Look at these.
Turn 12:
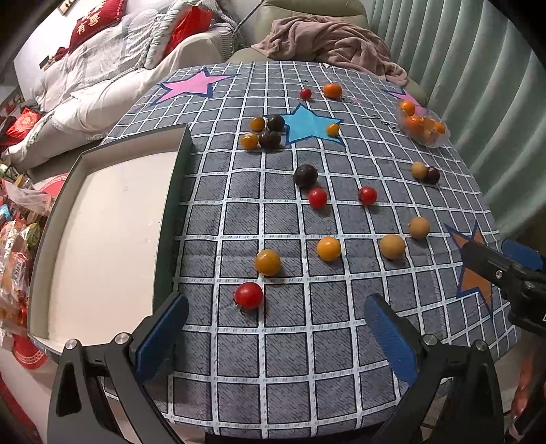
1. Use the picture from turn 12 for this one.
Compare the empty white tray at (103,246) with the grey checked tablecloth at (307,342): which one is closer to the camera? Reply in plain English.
Out of the empty white tray at (103,246) and the grey checked tablecloth at (307,342), closest to the camera is the grey checked tablecloth.
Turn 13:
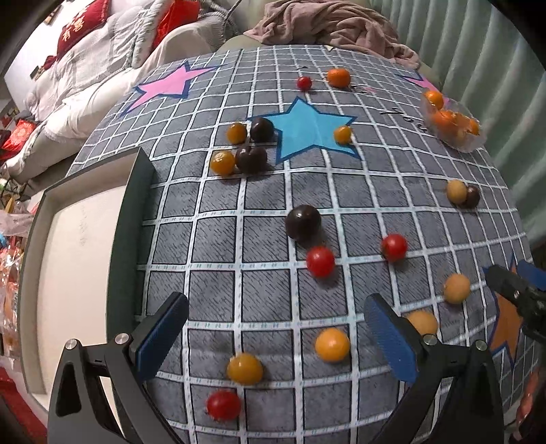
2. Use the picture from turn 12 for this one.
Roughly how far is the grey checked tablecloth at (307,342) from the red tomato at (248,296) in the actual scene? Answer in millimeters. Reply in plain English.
The distance from the grey checked tablecloth at (307,342) to the red tomato at (248,296) is 62 mm.
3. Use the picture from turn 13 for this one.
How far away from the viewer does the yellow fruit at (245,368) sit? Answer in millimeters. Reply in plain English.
From where the picture was taken, the yellow fruit at (245,368) is about 104 mm away.
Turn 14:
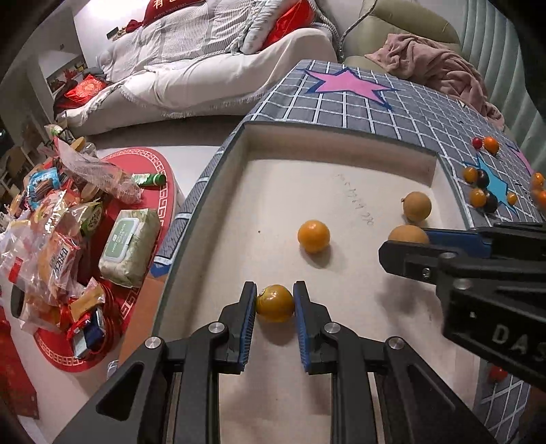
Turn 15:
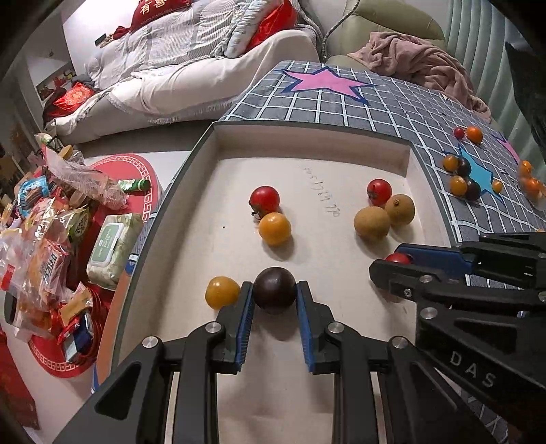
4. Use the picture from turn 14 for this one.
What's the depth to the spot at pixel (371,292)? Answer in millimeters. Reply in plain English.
The spot at pixel (371,292) appears at a camera distance of 128 mm.
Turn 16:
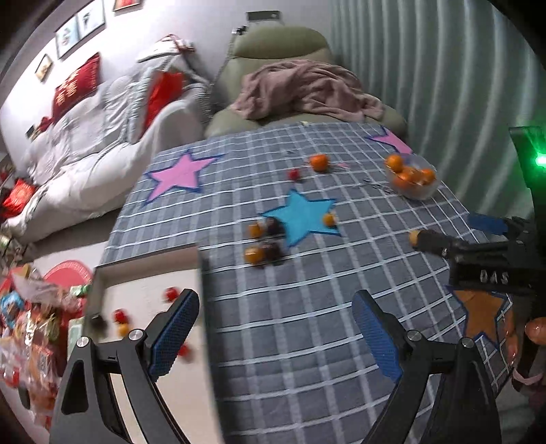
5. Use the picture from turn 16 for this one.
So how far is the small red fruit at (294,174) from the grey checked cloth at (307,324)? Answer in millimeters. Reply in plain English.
The distance of the small red fruit at (294,174) from the grey checked cloth at (307,324) is about 271 mm.
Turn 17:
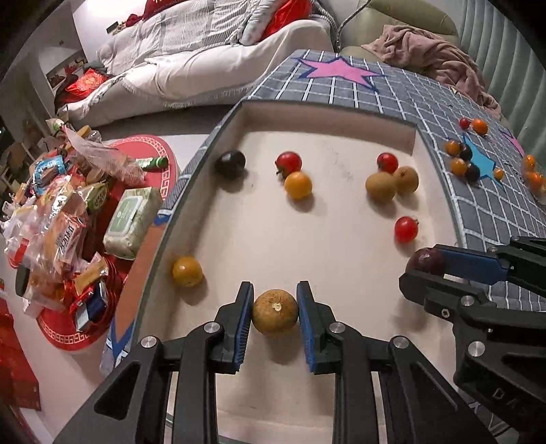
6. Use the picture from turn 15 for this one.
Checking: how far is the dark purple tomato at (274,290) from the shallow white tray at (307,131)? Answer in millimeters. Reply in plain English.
The dark purple tomato at (274,290) and the shallow white tray at (307,131) sit about 153 mm from each other.
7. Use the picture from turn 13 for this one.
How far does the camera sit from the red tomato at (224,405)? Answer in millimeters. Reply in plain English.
The camera sees the red tomato at (224,405) at a depth of 93 mm.
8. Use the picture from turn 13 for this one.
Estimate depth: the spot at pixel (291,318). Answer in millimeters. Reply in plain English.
The spot at pixel (291,318) sits 132 mm from the camera.
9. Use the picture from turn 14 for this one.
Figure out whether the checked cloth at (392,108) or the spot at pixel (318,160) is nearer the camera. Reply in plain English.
When the spot at pixel (318,160) and the checked cloth at (392,108) are compared by distance to the camera, the closer is the spot at pixel (318,160).
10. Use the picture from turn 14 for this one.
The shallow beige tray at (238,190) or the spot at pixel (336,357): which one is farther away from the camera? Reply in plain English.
Comparing the spot at pixel (336,357) and the shallow beige tray at (238,190), the more distant object is the shallow beige tray at (238,190).
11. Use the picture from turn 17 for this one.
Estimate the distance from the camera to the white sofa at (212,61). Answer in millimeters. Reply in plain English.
The white sofa at (212,61) has a depth from the camera of 757 mm.
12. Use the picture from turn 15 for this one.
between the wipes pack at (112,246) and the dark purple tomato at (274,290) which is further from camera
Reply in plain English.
Between the wipes pack at (112,246) and the dark purple tomato at (274,290), the greater distance from the camera belongs to the wipes pack.
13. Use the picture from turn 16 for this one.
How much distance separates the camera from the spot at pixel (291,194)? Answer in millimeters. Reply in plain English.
The camera is separated from the spot at pixel (291,194) by 370 mm.
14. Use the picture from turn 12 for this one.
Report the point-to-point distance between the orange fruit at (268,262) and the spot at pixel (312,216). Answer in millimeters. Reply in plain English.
A straight line from the orange fruit at (268,262) to the spot at pixel (312,216) would be 74 mm long.
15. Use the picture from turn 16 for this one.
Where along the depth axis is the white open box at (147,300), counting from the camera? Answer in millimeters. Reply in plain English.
Judging by eye, the white open box at (147,300) is 248 mm from the camera.
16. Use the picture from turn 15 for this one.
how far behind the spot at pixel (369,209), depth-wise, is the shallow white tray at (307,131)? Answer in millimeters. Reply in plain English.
The distance from the camera to the shallow white tray at (307,131) exceeds that to the spot at pixel (369,209) by 49 mm.
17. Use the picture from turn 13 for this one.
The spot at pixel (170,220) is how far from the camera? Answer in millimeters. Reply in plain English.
The depth at the spot at pixel (170,220) is 166 mm.
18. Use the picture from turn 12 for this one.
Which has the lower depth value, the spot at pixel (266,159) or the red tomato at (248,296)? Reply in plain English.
When the spot at pixel (266,159) and the red tomato at (248,296) are compared by distance to the camera, the closer is the red tomato at (248,296).
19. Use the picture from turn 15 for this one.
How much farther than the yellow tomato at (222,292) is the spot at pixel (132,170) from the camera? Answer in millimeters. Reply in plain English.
From the viewpoint, the spot at pixel (132,170) is farther than the yellow tomato at (222,292) by approximately 400 mm.
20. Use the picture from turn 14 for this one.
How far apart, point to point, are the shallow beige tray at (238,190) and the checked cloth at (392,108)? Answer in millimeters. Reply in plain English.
Measured in 3D, the distance from the shallow beige tray at (238,190) to the checked cloth at (392,108) is 301 mm.
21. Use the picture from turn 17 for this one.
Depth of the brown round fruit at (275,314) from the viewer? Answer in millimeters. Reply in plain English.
The brown round fruit at (275,314) sits 97 mm from the camera.
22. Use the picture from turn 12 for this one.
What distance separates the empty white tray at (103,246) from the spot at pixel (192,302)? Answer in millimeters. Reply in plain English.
A straight line from the empty white tray at (103,246) to the spot at pixel (192,302) would be 132 mm long.
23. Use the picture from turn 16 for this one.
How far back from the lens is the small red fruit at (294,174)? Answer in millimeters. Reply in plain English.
The picture puts the small red fruit at (294,174) at a depth of 387 mm.
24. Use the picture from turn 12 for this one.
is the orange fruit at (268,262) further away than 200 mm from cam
nope
